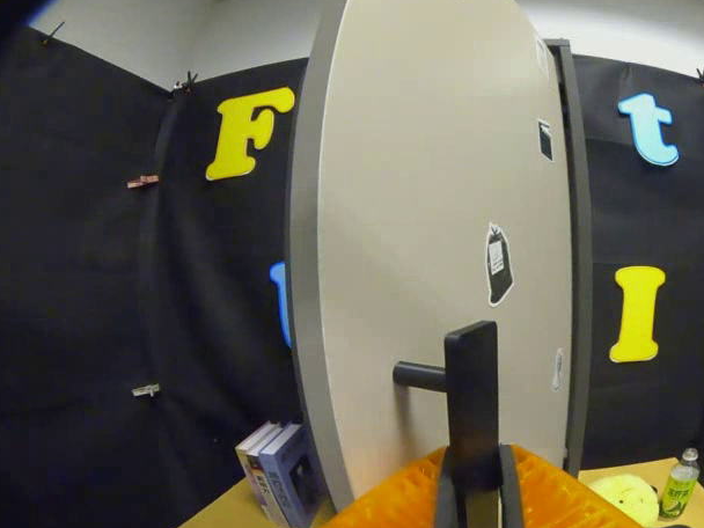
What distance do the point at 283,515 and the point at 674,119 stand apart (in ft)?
5.161

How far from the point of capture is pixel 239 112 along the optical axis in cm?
101.5

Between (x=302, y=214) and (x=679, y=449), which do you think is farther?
(x=679, y=449)

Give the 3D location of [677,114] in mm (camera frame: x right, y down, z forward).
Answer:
(936, -582, 763)

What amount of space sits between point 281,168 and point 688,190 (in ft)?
3.784

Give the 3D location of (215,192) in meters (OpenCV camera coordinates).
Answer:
(-0.405, -0.229, 1.032)

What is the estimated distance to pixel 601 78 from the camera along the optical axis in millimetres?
838

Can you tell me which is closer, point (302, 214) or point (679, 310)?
point (302, 214)

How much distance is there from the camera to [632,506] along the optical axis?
1.345ft

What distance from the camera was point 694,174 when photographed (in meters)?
0.749

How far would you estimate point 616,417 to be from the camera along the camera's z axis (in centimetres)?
82.5

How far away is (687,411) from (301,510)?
1157 millimetres

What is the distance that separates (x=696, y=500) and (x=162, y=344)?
1386 millimetres

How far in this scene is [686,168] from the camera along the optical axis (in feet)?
2.487

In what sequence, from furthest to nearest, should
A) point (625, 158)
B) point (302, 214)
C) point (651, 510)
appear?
point (625, 158), point (651, 510), point (302, 214)

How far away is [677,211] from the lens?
76.9 cm

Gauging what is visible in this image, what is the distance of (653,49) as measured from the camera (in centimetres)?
79.3
